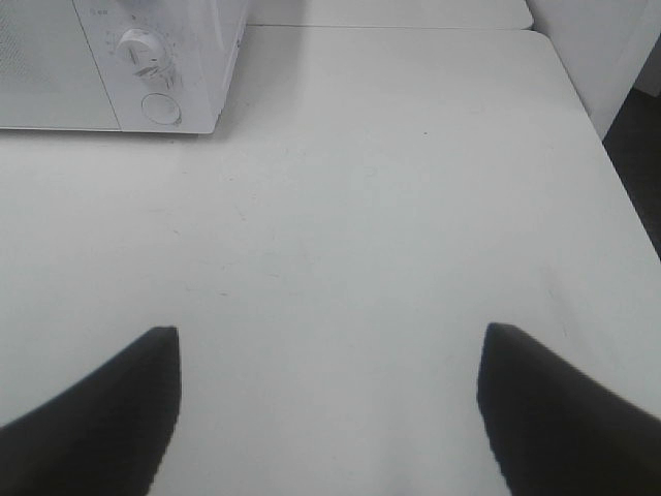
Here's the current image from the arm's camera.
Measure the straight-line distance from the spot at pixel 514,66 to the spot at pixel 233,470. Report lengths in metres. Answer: 0.543 meters
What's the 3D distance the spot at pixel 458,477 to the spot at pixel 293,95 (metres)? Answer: 0.423 meters
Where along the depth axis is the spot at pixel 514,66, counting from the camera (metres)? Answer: 0.631 meters
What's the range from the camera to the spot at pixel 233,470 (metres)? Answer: 0.322 meters
